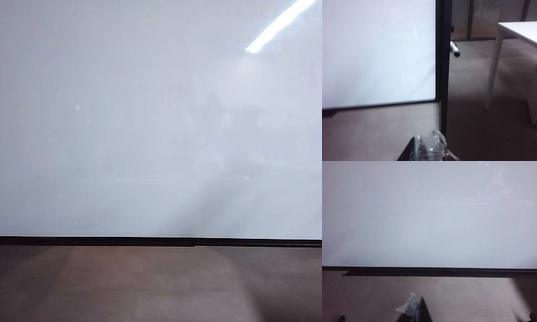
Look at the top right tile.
shallower of point (322, 48) and the white table at (520, 30):
point (322, 48)
Distance (point (446, 69), the white table at (520, 30)) (cm):
70.0
true distance point (322, 48) to point (518, 50) (cm):
298.0
farther from camera (point (355, 73) vs point (484, 102)):
point (484, 102)
